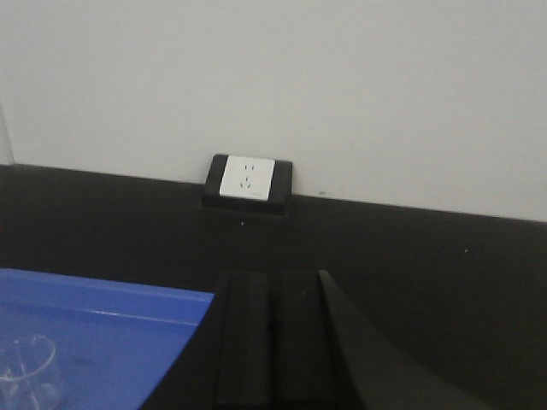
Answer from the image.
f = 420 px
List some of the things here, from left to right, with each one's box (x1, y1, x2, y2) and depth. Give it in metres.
1. blue tray: [0, 268, 214, 410]; 0.454 m
2. black power outlet box: [202, 154, 292, 215]; 0.726 m

